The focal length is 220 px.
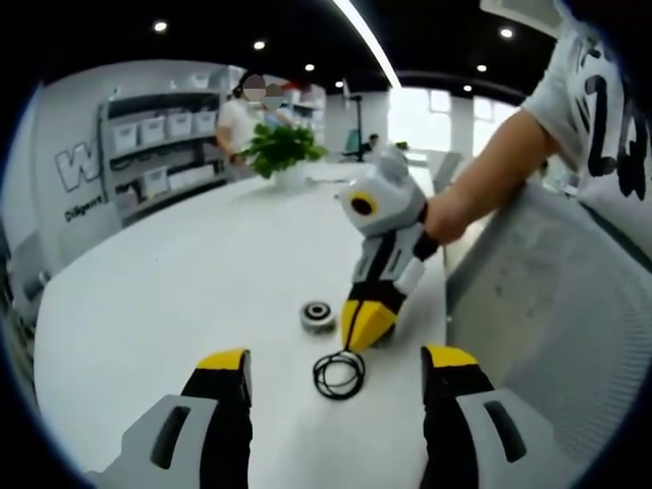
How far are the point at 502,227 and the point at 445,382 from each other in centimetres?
28.4

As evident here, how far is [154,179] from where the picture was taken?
5.294ft

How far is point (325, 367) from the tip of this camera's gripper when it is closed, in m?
0.098

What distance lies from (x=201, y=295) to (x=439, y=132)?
200.33 inches

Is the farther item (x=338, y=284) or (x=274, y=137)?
(x=274, y=137)

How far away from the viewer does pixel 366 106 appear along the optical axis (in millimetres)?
4078

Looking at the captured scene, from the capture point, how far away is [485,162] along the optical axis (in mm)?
219

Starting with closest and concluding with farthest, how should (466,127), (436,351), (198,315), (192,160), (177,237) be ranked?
(436,351)
(198,315)
(177,237)
(192,160)
(466,127)

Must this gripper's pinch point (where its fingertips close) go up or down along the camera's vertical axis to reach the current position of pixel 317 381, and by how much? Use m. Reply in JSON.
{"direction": "down", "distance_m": 0.065}

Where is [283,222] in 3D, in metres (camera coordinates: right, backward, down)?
(-0.129, -0.557, -0.074)

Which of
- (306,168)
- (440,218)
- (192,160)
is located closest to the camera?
(440,218)

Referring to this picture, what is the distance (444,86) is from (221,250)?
17.955 ft

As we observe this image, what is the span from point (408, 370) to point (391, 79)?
533.5 centimetres

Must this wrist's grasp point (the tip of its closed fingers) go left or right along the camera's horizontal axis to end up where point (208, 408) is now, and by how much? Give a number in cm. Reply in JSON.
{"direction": "left", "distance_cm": 4.6}

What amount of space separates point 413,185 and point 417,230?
0.155ft

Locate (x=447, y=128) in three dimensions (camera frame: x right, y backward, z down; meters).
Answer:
(2.529, -3.724, -2.675)

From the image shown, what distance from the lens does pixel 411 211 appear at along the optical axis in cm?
19.9

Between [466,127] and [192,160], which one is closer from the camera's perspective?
[192,160]

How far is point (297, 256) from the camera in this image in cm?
39.4

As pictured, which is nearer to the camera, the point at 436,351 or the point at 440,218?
the point at 436,351

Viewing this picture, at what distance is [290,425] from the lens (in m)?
0.138

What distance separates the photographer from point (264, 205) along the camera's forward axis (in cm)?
71.9

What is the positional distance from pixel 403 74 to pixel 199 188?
4.579m

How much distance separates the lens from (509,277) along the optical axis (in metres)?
0.211

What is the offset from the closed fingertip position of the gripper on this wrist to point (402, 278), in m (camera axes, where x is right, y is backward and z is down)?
(0.056, -0.061, -0.035)

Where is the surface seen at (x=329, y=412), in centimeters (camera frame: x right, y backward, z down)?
(-0.3, -15.1, 14.1)

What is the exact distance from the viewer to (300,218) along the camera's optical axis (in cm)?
57.7
